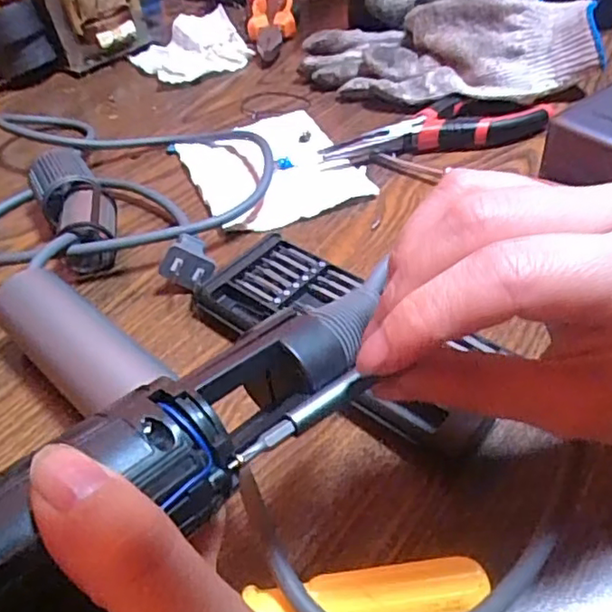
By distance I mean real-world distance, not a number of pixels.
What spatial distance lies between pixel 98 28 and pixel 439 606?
532 mm

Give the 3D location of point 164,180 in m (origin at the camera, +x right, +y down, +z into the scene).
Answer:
(-0.098, -0.087, 0.420)

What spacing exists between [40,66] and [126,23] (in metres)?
0.086

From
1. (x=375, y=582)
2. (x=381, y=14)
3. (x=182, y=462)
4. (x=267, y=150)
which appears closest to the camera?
(x=182, y=462)

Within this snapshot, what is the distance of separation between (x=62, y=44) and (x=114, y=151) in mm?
179

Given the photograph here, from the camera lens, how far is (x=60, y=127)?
473mm

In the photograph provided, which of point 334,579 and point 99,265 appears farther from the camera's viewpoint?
point 99,265

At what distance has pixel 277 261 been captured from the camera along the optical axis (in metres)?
0.332

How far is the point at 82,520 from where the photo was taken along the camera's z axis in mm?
106

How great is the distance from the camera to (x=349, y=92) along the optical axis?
18.97 inches

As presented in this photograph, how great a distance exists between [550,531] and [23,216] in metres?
0.358

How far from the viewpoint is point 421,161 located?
421mm

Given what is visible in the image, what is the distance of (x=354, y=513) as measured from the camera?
0.240 meters

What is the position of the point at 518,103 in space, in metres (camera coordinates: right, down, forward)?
(0.156, -0.149, 0.446)

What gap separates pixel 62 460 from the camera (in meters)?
0.112

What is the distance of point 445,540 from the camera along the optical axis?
0.750ft

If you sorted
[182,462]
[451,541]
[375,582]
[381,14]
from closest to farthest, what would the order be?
[182,462] < [375,582] < [451,541] < [381,14]

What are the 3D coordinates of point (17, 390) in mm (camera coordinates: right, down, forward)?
(-141, 41, 295)

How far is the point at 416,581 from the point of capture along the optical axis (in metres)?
0.202

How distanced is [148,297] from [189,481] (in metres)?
0.223

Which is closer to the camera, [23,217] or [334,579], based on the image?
[334,579]

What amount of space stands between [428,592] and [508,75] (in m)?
0.372

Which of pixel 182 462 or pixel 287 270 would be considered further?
pixel 287 270
